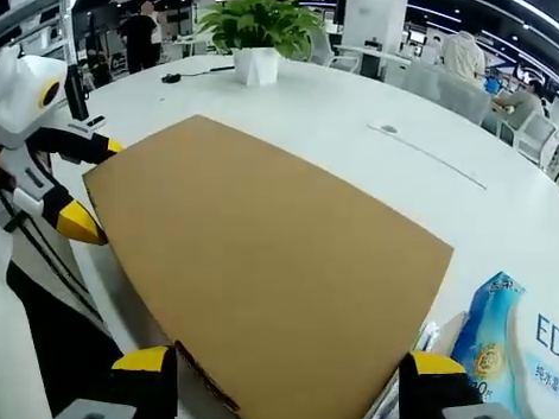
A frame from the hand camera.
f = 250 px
- the spot at pixel (421,246) distance to camera: 5.2 inches
- lens-to-spot at pixel (372,286) distance: 4.5 inches
- real distance the spot at pixel (310,261) to the spot at pixel (229,402): 3.1 inches
- farther-by the spot at pixel (114,172) vs the spot at pixel (353,387): 4.5 inches
